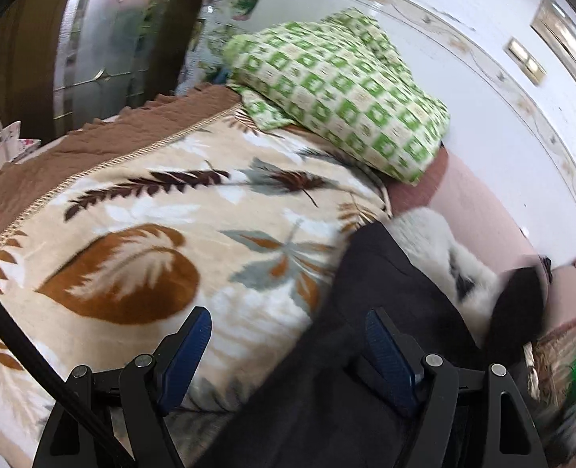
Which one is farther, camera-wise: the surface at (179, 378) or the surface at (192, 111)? surface at (192, 111)
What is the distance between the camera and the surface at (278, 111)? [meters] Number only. 0.500
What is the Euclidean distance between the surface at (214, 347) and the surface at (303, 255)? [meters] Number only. 0.168
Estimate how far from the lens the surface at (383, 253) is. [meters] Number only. 0.289
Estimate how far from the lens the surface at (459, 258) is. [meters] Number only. 0.400
